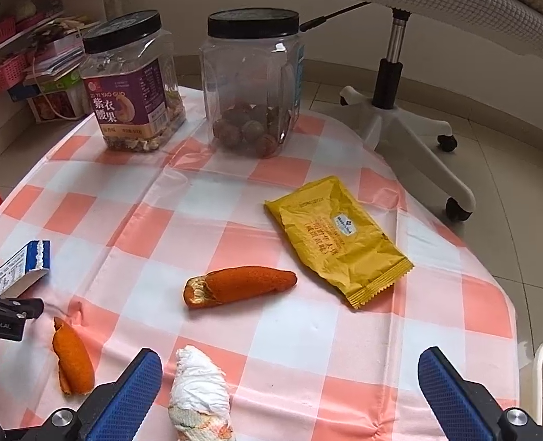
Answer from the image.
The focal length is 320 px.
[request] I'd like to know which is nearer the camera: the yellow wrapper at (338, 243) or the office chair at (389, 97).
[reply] yellow wrapper
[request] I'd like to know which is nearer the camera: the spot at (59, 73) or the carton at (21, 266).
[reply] carton at (21, 266)
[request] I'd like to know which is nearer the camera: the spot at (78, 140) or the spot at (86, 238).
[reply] spot at (86, 238)
